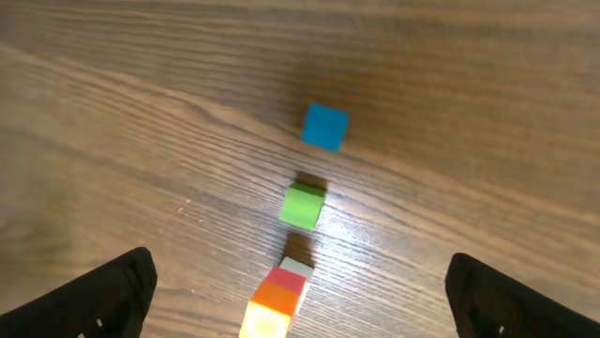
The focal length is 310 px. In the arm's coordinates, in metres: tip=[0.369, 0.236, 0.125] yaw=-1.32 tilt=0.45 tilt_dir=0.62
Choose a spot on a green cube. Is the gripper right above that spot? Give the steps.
Green cube: at (305, 196)
Going straight down, the gripper lands at: (332, 199)
Gap right in the picture: about -0.017 m
Gap up in the picture: about 0.005 m
Picture right, in the arm's axes = (cos(yaw), sin(yaw)) = (cos(-1.32), sin(-1.32)) = (0.248, -0.969)
Picture up, in the arm's axes = (-sin(yaw), cos(yaw)) = (0.969, 0.248)
Move = gap right * picture right + gap up * picture up = -0.017 * (0.248, -0.969) + 0.005 * (0.969, 0.248) = (0.001, 0.018) m
Goal = tip + move = (0.369, 0.236) + (0.001, 0.018) = (0.370, 0.254) m
Distance to move = sqrt(0.001^2 + 0.018^2) = 0.018 m
Lined up (within 0.02 m)? 0.018 < 0.02, so yes
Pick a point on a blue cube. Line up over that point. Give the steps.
Blue cube: at (325, 125)
Going straight down, the gripper lands at: (332, 199)
Gap right in the picture: about -0.004 m
Gap up in the picture: about 0.055 m
Picture right, in the arm's axes = (cos(yaw), sin(yaw)) = (cos(-1.32), sin(-1.32)) = (0.248, -0.969)
Picture up, in the arm's axes = (-sin(yaw), cos(yaw)) = (0.969, 0.248)
Move = gap right * picture right + gap up * picture up = -0.004 * (0.248, -0.969) + 0.055 * (0.969, 0.248) = (0.052, 0.018) m
Goal = tip + move = (0.369, 0.236) + (0.052, 0.018) = (0.421, 0.254) m
Distance to move = sqrt(0.052^2 + 0.018^2) = 0.055 m
Lined up to begin with (within 0.02 m)? 0.055 >= 0.02, so no
